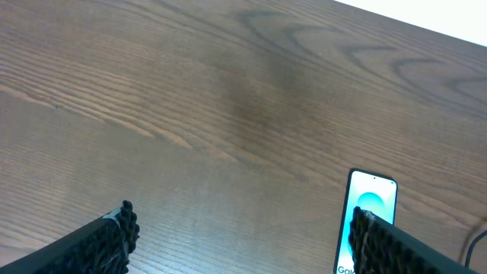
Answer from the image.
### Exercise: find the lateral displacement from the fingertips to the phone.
right by 18.9 centimetres

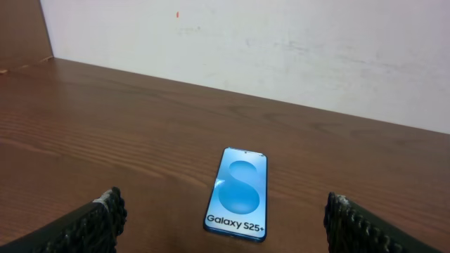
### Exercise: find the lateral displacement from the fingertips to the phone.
right by 1.3 centimetres

